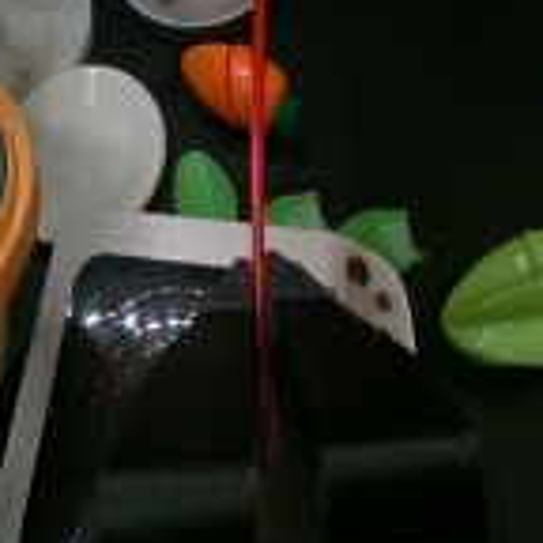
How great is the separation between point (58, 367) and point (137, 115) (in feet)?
0.481

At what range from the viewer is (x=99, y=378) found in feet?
0.899

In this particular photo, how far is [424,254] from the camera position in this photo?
0.351 m

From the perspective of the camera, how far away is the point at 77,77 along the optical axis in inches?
14.65

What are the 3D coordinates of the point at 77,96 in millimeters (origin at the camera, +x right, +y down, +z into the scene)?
(-125, -85, 370)

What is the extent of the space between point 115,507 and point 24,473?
0.678 ft

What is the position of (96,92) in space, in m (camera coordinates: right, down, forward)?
(-0.114, -0.087, 0.372)

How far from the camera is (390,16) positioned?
42.7cm

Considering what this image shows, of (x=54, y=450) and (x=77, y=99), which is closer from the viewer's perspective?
(x=54, y=450)

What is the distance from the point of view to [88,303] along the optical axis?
11.29 inches

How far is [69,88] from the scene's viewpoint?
0.370 metres

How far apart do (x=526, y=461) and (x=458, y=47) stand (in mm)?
221

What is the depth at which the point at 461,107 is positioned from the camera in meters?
0.397

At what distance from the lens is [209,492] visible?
7.3 centimetres

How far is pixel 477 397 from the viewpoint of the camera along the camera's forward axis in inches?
12.59

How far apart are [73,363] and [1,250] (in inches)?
3.35

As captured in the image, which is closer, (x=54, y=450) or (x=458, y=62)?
(x=54, y=450)

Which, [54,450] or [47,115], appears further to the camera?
[47,115]

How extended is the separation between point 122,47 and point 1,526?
0.833ft

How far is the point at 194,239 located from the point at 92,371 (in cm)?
7.0

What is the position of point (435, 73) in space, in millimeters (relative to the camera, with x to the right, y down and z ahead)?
(114, -103, 408)
